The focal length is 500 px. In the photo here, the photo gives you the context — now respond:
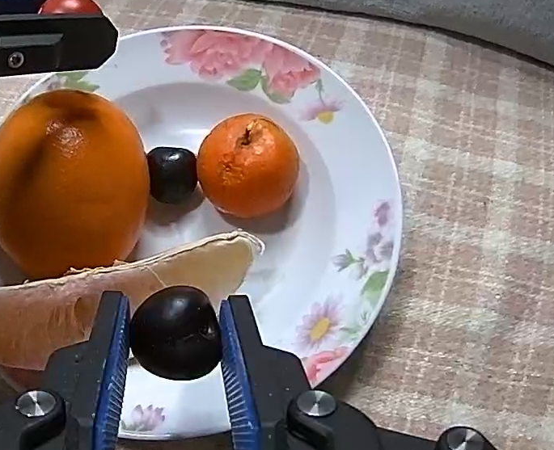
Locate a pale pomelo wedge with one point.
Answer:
(97, 284)

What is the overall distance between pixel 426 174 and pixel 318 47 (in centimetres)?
9.2

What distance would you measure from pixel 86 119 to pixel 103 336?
0.302ft

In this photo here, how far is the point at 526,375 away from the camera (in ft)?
0.600

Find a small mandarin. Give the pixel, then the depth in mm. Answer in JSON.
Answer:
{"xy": [247, 162], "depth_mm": 183}

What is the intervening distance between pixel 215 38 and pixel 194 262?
11.0 centimetres

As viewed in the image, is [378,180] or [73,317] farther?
[378,180]

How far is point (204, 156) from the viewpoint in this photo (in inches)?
7.51

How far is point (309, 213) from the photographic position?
0.654ft

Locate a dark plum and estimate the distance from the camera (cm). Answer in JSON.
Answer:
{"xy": [171, 174], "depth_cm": 19.9}

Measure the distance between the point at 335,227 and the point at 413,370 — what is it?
6.4 cm

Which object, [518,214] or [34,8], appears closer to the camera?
[34,8]

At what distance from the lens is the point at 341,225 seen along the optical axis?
0.189 metres

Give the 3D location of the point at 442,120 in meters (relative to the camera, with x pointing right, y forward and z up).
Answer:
(0.084, 0.236, 0.049)

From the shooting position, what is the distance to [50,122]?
0.155m

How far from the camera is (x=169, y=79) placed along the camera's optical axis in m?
0.220

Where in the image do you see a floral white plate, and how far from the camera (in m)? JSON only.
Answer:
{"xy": [359, 126], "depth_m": 0.196}

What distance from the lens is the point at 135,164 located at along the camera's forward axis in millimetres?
171

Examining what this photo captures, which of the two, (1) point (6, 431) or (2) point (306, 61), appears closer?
(1) point (6, 431)

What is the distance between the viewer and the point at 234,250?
17.2 cm

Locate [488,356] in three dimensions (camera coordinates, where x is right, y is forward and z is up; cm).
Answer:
(8.9, 18.7, -5.4)
